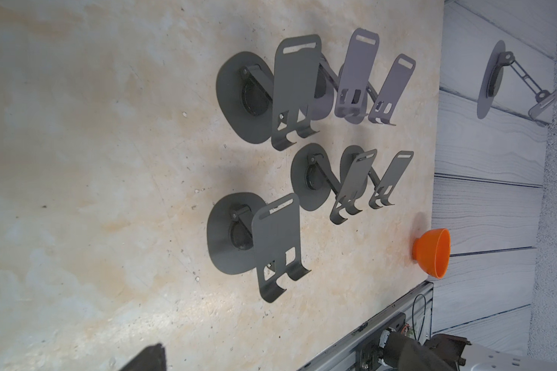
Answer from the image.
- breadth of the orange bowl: 9.3 centimeters
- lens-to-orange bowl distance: 57.1 centimeters
